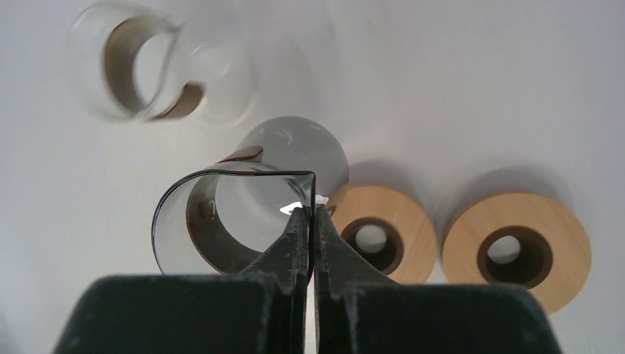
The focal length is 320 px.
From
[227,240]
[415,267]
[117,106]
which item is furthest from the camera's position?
[415,267]

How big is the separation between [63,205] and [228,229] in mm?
349

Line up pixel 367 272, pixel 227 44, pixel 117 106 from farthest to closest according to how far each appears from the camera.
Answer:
pixel 227 44, pixel 117 106, pixel 367 272

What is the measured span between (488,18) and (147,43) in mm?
334

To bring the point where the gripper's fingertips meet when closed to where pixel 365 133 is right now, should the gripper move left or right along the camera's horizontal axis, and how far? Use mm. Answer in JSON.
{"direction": "right", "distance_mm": 50}

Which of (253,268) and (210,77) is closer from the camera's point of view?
(253,268)

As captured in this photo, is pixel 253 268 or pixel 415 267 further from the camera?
pixel 415 267

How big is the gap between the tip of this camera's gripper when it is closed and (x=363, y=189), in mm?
150

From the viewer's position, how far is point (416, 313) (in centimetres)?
3.1

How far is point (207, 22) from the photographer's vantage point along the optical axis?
1.043 feet

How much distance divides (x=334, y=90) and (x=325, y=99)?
0.01 meters

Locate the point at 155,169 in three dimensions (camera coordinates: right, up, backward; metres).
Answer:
(-0.181, 0.009, -0.356)

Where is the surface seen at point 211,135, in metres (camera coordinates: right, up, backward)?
(-0.111, 0.045, -0.338)

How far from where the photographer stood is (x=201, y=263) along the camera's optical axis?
149mm

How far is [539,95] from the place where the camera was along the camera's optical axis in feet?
0.91

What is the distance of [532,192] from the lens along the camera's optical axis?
291mm

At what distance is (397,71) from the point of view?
295 mm

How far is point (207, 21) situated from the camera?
0.32m

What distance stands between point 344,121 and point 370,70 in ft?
0.17

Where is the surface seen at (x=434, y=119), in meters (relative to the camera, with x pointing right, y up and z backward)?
(0.111, 0.054, -0.296)

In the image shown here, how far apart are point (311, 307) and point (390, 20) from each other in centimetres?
29.2

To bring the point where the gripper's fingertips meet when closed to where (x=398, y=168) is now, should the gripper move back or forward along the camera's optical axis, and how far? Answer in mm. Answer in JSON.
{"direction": "forward", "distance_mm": 160}

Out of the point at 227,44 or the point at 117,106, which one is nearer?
the point at 117,106

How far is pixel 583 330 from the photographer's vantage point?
0.30 meters

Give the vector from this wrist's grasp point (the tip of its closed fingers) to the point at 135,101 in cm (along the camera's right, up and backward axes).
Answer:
(-13.1, 7.3, -8.4)

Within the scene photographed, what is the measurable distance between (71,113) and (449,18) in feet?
1.36

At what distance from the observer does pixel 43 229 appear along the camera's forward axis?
39.9 centimetres
